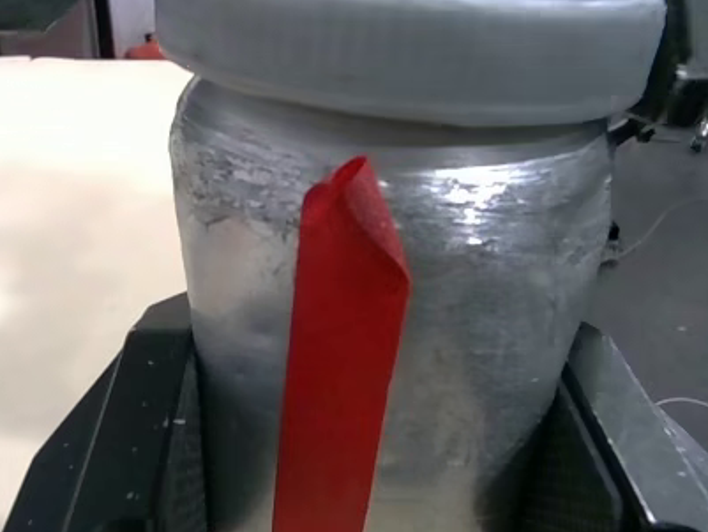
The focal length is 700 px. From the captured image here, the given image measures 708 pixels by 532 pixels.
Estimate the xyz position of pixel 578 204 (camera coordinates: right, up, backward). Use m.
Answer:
(0.020, 0.006, -0.065)

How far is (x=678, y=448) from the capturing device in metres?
0.07

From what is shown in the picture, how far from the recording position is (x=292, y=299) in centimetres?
6.2

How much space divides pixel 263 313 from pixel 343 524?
0.02 m

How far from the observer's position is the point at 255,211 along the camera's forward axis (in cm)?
6.2

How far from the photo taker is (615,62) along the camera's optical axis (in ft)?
0.20

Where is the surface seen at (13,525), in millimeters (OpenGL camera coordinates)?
(-29, -23, -58)

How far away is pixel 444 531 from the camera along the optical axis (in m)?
0.07

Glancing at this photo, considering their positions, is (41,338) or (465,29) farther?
(41,338)

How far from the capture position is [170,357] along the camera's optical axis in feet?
0.24

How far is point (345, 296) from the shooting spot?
60mm

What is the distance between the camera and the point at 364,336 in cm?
6.1

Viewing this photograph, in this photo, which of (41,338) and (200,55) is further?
(41,338)

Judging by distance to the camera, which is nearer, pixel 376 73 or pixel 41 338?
pixel 376 73

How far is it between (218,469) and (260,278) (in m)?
0.03

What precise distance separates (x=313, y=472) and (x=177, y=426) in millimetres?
14

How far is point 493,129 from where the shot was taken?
0.197ft

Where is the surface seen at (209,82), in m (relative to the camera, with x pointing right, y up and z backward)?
(-0.013, 0.017, -0.063)

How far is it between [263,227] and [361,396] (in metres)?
0.02

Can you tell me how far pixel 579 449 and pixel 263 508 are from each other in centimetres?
3.3

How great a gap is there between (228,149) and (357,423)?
28 mm
